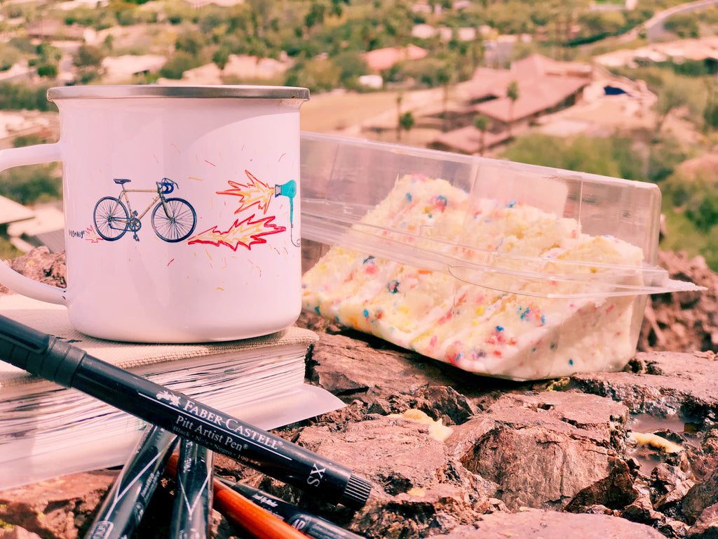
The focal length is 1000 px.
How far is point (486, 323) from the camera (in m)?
0.376
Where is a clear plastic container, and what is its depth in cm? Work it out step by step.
Pixel: (479, 256)
Opposite edges: (303, 218), (694, 288)
Apparent size = √((694 - 303)² + (288 - 218)²) = 397 px
Real size ≈ 15.5 cm
Depth = focal length · real size / apparent size = 1000 · 15.5 / 397 = 39.0 cm
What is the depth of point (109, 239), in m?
0.283
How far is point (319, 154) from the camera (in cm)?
47.4
